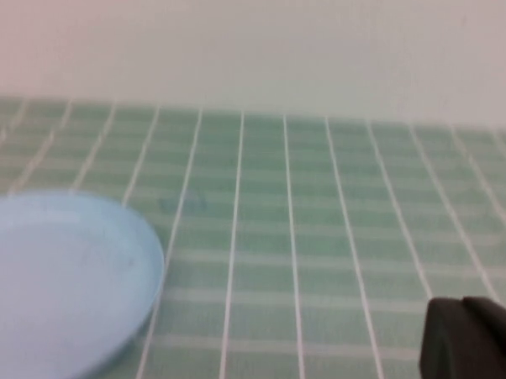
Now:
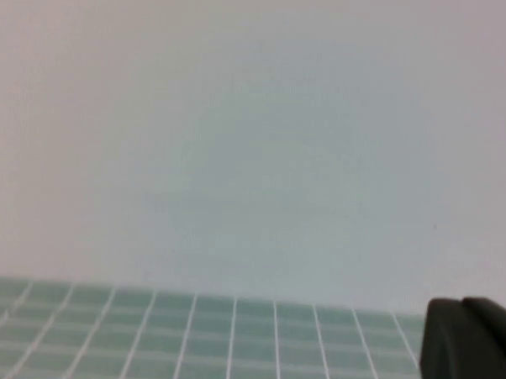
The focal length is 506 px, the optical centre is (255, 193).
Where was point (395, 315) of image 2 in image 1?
[413, 127]
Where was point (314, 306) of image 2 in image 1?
[327, 119]
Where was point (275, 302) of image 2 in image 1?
[285, 116]
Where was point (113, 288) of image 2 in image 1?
[114, 104]
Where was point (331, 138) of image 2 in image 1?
out of view
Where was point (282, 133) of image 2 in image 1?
out of view
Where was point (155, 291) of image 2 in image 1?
[157, 107]
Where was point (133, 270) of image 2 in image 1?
[132, 85]
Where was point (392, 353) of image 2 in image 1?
[407, 163]
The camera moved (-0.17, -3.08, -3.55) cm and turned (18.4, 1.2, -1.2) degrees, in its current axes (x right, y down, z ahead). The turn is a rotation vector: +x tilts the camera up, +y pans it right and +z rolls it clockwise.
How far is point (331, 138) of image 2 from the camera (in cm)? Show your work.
Match in image 1: out of view, so can't triangulate
Depth ≈ 54.6 cm
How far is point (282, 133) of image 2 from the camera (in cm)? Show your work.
Match in image 1: out of view, so can't triangulate
Depth ≈ 54.6 cm
